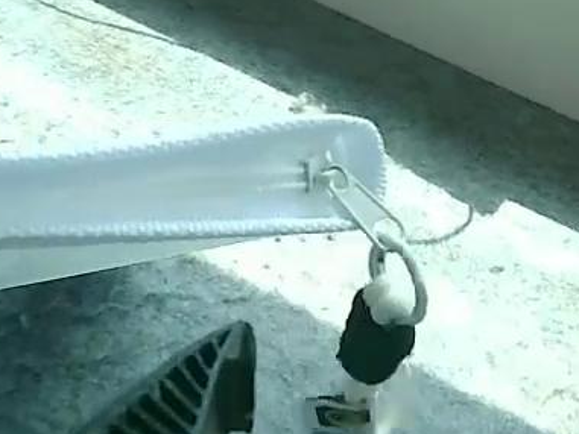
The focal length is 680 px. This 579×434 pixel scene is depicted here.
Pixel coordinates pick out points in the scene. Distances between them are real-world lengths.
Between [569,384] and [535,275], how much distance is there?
0.066 m

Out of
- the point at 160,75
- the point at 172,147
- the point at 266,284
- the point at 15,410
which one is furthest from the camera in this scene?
the point at 160,75

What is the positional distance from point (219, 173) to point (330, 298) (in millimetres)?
184

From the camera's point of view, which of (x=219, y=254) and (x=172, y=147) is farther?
(x=219, y=254)

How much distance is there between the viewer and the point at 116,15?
451 millimetres

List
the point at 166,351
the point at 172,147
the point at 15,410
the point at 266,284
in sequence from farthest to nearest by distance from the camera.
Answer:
the point at 266,284 > the point at 166,351 > the point at 15,410 > the point at 172,147

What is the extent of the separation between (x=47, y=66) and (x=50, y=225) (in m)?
0.285

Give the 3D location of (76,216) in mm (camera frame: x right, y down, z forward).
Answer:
(-46, 0, 150)

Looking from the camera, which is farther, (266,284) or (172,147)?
(266,284)

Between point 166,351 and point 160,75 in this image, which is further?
point 160,75

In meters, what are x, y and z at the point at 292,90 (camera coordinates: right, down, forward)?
(0.002, -0.081, 0.438)

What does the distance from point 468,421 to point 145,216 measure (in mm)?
206

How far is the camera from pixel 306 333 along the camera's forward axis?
1.039ft

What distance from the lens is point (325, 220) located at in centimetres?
17.4

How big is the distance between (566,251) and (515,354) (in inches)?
3.52

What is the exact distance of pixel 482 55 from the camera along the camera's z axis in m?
0.492

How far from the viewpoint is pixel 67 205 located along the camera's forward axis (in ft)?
0.487

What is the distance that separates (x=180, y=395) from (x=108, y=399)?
18.9 centimetres

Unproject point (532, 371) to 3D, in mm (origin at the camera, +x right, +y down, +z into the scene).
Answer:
(118, 75, 330)

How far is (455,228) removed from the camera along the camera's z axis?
384 mm

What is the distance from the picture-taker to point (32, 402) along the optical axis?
0.270m

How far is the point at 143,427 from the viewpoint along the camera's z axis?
0.095m

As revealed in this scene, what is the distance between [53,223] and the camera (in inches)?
5.86
